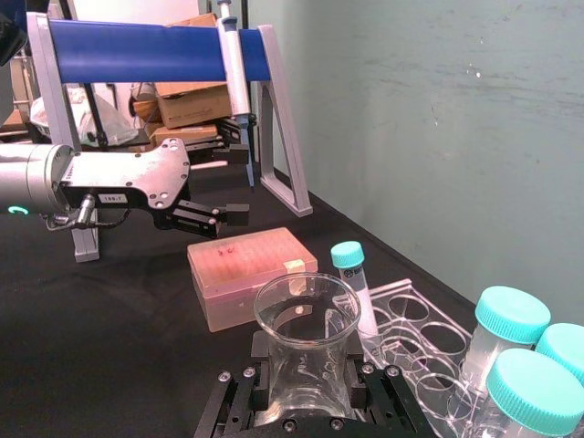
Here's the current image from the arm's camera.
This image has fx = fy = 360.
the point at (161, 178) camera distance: 29 cm
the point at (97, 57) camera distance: 41 cm
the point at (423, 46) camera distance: 81 cm
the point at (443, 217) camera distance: 86 cm
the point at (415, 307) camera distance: 35 cm
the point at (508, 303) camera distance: 20 cm
